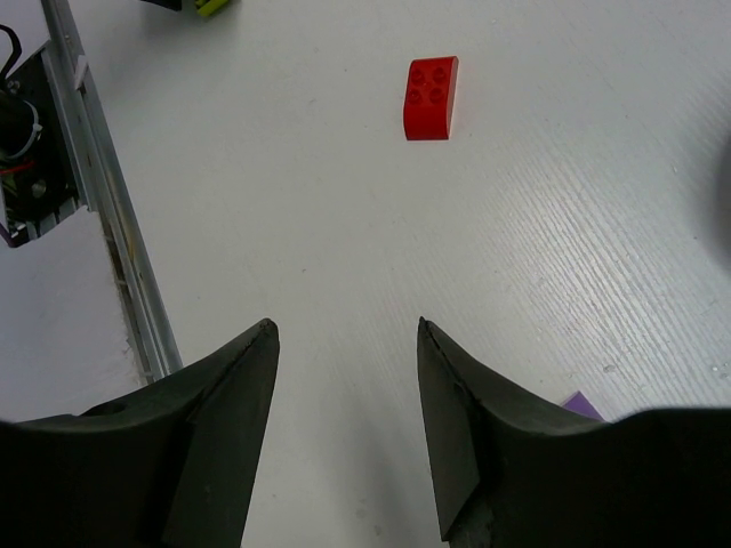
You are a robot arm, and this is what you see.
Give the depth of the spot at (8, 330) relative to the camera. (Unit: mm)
The picture puts the spot at (8, 330) at a depth of 461mm.
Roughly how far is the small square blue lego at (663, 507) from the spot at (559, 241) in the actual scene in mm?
I don't see the small square blue lego anywhere in the frame.
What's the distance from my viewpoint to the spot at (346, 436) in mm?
The spot at (346, 436) lies at roughly 315mm from the camera.
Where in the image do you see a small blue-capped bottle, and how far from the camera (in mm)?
No small blue-capped bottle in view, so I can't say.
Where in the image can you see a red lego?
(431, 99)
